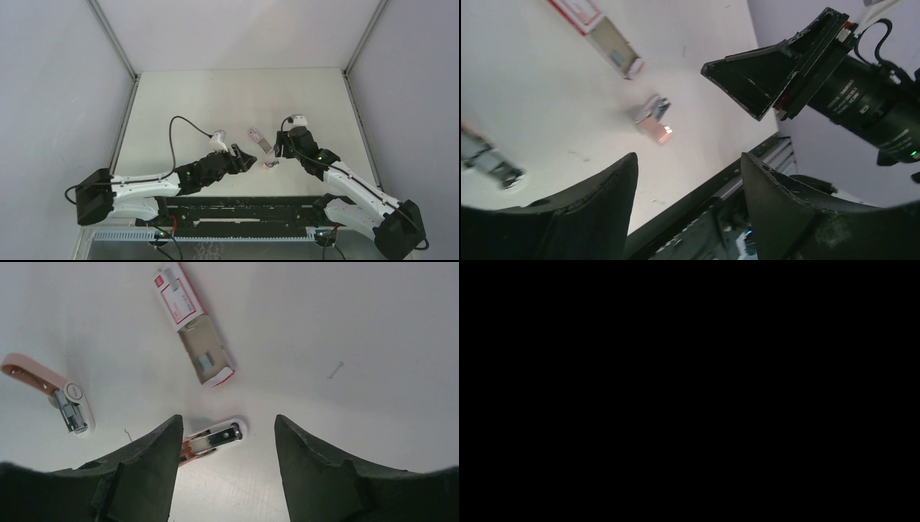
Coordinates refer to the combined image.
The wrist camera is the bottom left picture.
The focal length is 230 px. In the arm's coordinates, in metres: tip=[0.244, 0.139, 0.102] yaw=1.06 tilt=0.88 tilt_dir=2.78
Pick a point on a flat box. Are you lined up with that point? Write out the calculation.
Flat box: at (192, 327)
Going straight down, the gripper lands at: (246, 406)
Offset right in the picture ≈ -0.059 m
Offset up in the picture ≈ 0.086 m
Picture right, in the arm's axes = (cos(yaw), sin(yaw)) = (cos(1.06), sin(1.06)) = (0.489, 0.872)
Picture up, in the arm's axes = (-sin(yaw), cos(yaw)) = (-0.872, 0.489)
Move = offset right × picture right + offset up × picture up = -0.059 × (0.489, 0.872) + 0.086 × (-0.872, 0.489) = (-0.104, -0.009) m
Target = tip + move = (0.244, 0.139) + (-0.104, -0.009) = (0.140, 0.130) m
Length of the move = √((-0.104)² + (-0.009)²) = 0.104 m
Lined up (within 0.02 m)? 0.104 ≥ 0.02, so no
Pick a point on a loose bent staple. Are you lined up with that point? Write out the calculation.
Loose bent staple: at (335, 370)
Going straight down, the gripper lands at: (246, 406)
Offset right in the picture ≈ 0.088 m
Offset up in the picture ≈ 0.037 m
Picture right, in the arm's axes = (cos(yaw), sin(yaw)) = (cos(1.06), sin(1.06)) = (0.489, 0.872)
Picture up, in the arm's axes = (-sin(yaw), cos(yaw)) = (-0.872, 0.489)
Move = offset right × picture right + offset up × picture up = 0.088 × (0.489, 0.872) + 0.037 × (-0.872, 0.489) = (0.011, 0.095) m
Target = tip + move = (0.244, 0.139) + (0.011, 0.095) = (0.255, 0.234) m
Length of the move = √(0.011² + 0.095²) = 0.096 m
Lined up (within 0.02 m)? 0.096 ≥ 0.02, so no
